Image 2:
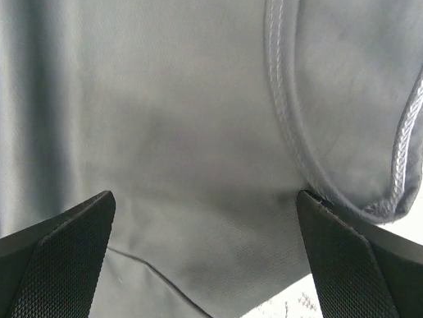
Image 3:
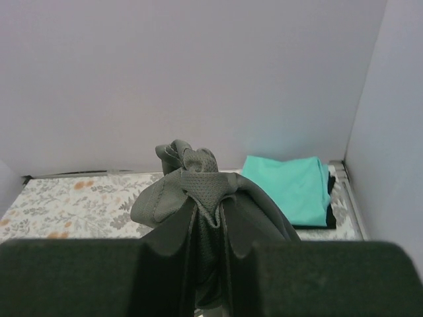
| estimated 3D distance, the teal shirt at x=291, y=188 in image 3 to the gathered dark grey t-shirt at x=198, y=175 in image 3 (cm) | 60.9 |
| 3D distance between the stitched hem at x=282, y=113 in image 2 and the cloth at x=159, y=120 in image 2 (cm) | 5.8 |
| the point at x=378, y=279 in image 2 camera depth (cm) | 7.9 |
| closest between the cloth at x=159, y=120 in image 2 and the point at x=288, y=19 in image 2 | point at x=288, y=19 in image 2 |
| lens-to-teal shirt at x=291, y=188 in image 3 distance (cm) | 68.9 |
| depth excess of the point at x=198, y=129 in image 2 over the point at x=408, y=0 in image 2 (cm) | 4.1 |
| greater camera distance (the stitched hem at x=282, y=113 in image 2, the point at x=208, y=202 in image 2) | point at x=208, y=202 in image 2 |
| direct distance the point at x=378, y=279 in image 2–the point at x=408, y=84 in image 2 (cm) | 7.8 |
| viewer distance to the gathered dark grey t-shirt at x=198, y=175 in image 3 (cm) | 12.3 |
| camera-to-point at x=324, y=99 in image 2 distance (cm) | 13.1 |
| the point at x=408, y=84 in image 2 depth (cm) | 12.1 |
